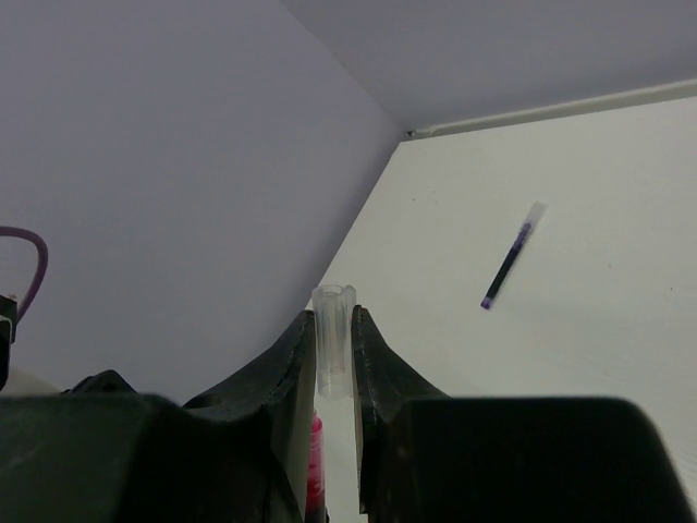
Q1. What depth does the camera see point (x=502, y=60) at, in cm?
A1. Estimated at 55.8cm.

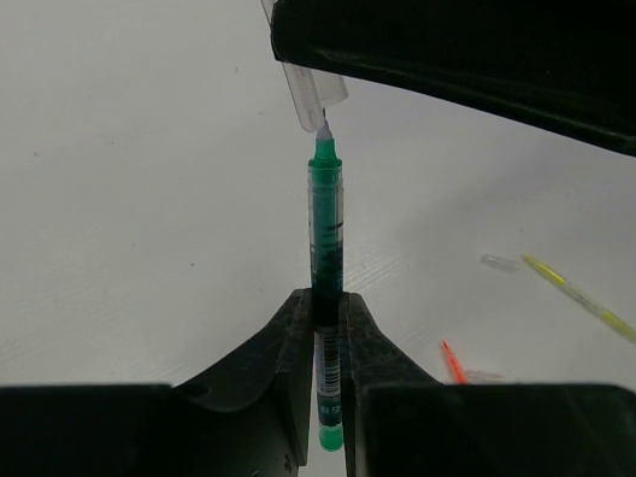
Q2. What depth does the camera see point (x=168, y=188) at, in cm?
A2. Estimated at 39.5cm.

